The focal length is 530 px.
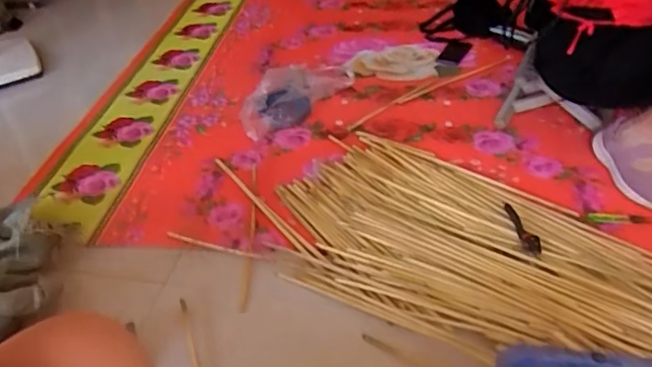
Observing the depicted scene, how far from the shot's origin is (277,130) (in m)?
1.449

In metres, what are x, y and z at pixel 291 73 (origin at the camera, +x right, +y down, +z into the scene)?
(-0.102, -0.316, 1.542)

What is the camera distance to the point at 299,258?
105.4cm

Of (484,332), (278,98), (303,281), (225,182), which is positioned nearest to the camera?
(484,332)

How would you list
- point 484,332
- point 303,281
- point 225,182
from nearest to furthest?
point 484,332, point 303,281, point 225,182

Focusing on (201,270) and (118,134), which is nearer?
(201,270)

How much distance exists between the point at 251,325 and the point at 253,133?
1.946ft

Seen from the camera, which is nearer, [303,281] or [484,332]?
[484,332]

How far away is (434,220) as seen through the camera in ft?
3.544

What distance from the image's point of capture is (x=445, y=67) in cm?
169.5

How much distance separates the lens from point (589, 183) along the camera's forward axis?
1.229 meters

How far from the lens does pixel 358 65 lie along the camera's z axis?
1.721 m

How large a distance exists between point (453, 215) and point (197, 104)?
2.988 ft

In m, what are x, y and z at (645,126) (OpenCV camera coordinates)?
(0.668, -0.118, 1.153)

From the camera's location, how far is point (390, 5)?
2.006 metres

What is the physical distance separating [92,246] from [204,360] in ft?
1.388

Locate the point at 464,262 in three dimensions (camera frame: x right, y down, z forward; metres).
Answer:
(0.255, 0.147, 0.985)

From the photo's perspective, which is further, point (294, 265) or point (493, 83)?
point (493, 83)

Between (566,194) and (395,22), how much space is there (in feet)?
3.373

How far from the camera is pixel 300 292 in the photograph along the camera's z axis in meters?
0.999

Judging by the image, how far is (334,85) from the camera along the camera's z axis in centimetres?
155.4

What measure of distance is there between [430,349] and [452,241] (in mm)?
232

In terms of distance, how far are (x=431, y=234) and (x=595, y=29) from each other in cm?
50.1
